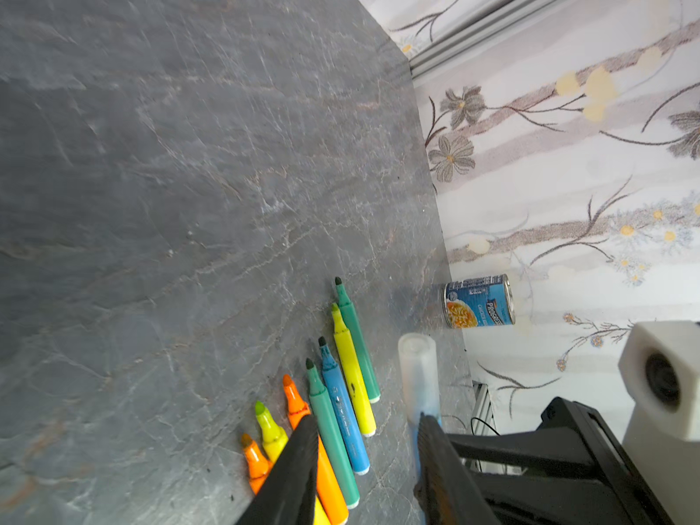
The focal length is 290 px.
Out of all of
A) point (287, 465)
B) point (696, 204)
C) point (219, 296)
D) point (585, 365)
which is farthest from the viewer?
point (585, 365)

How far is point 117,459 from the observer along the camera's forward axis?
0.462ft

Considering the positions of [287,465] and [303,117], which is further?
[303,117]

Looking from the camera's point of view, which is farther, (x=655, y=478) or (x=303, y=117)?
(x=303, y=117)

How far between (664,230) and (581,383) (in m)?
0.317

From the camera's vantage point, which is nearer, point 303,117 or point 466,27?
point 303,117

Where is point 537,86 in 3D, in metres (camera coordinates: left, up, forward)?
(-0.377, 0.331, 0.560)

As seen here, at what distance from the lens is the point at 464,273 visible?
68.6cm

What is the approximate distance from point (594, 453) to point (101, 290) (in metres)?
0.244

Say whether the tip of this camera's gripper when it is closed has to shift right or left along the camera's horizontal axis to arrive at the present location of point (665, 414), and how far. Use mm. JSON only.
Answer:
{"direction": "right", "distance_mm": 110}

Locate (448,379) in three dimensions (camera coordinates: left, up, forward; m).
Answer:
(-0.173, -0.189, 0.500)

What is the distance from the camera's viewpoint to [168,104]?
184 millimetres

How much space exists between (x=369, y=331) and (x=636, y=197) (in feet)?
1.850

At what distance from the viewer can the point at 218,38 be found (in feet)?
0.726

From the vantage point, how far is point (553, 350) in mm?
607

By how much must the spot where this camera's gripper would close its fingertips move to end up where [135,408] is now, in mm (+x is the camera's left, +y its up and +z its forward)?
(108, -15, 54)

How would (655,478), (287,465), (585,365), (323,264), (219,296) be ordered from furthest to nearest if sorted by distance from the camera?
(585,365) → (323,264) → (219,296) → (655,478) → (287,465)

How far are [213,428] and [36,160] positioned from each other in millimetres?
147

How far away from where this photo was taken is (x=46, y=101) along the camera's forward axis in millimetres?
141

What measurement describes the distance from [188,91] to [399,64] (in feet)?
1.566

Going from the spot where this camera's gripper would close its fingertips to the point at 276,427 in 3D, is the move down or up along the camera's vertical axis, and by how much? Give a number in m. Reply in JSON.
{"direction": "down", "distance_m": 0.050}

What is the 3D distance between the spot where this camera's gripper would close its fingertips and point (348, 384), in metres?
0.185

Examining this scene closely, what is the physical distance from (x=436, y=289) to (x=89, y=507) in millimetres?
480

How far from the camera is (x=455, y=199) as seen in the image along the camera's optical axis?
0.677m

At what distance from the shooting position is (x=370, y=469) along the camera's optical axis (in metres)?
0.287

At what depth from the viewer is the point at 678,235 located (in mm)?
475

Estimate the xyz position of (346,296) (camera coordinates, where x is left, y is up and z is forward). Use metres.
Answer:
(0.002, -0.030, 0.280)
